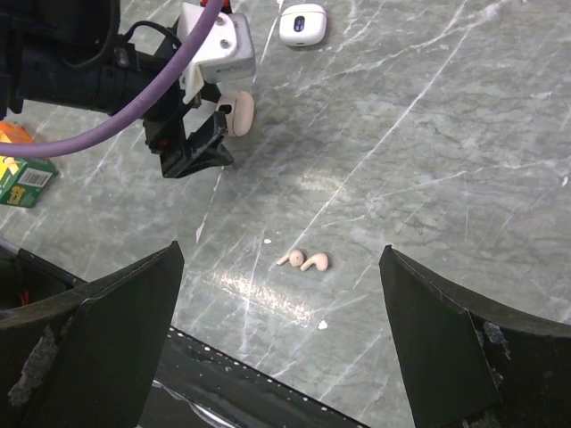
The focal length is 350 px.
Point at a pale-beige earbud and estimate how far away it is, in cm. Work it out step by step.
Pixel: (319, 259)
Opposite edges: (304, 262), (327, 262)
Span in pixels = 327 - 304 = 23 px
Real span: about 2.4 cm
Distance = focal length * real span / span in pixels = 350 * 2.4 / 23 = 36.5 cm
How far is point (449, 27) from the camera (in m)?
0.363
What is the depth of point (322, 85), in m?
0.397
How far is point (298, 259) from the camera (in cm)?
36.9
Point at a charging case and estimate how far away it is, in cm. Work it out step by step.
Pixel: (302, 21)
Opposite edges: (279, 24), (326, 24)
Span in pixels = 326 - 279 = 47 px
Real span: about 5.3 cm
Distance = focal length * real span / span in pixels = 350 * 5.3 / 47 = 39.5 cm
